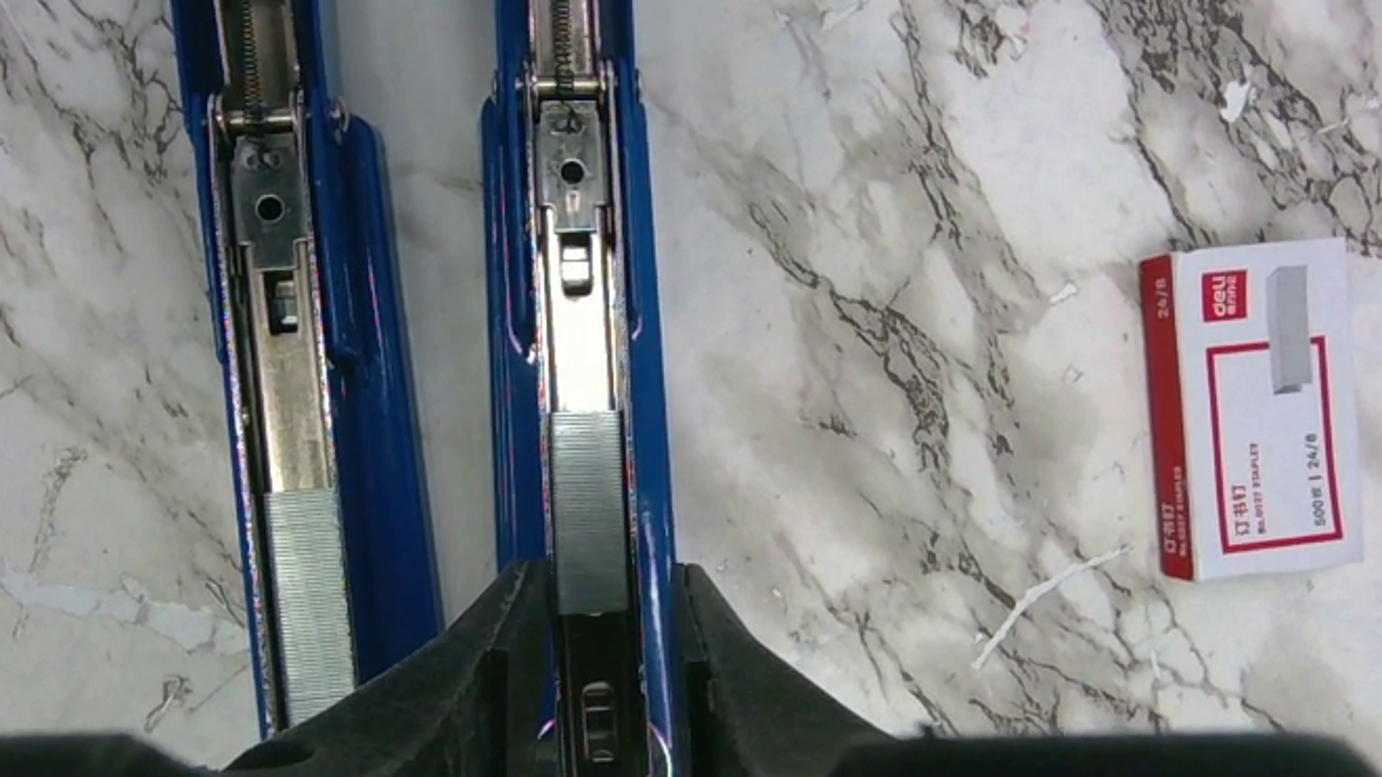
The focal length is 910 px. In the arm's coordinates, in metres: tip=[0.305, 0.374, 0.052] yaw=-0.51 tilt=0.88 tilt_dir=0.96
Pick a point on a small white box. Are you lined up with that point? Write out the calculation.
Small white box: at (1246, 304)
Going straight down, the gripper lands at: (609, 577)
Offset right in the image ≈ 0.132 m
Offset up in the image ≈ 0.051 m
Image right, in the arm's axes = (cos(yaw), sin(yaw)) = (cos(-0.51), sin(-0.51)) = (0.873, -0.488)
Image up, in the arm's axes = (-sin(yaw), cos(yaw)) = (0.488, 0.873)
Move = offset right × image right + offset up × image up = 0.132 × (0.873, -0.488) + 0.051 × (0.488, 0.873) = (0.140, -0.020) m
Target = tip + move = (0.305, 0.374) + (0.140, -0.020) = (0.445, 0.354) m
Distance to move = √(0.140² + (-0.020)²) = 0.141 m
Lined up (within 0.02 m)? 0.141 ≥ 0.02, so no
